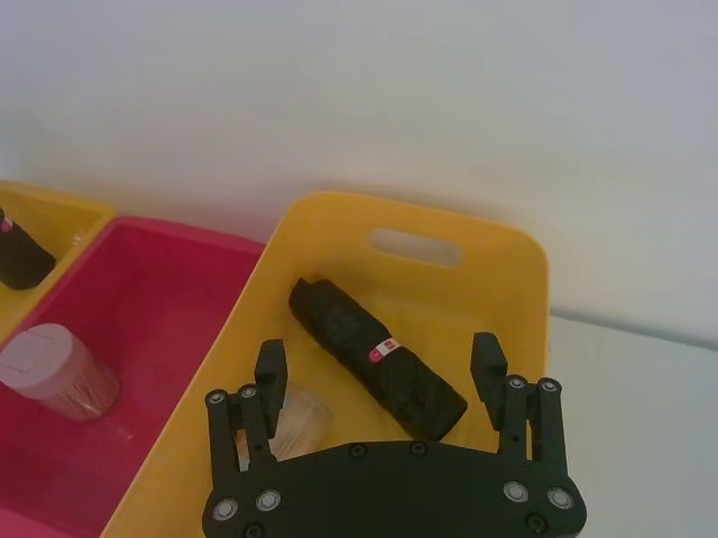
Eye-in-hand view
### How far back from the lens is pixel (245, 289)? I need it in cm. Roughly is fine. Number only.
29

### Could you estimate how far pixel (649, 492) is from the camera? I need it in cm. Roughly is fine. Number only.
32

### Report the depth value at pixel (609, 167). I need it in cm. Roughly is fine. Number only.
28

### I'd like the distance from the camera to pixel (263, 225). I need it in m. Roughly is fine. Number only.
0.45

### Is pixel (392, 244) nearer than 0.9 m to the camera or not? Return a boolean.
True

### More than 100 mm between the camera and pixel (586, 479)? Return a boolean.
True

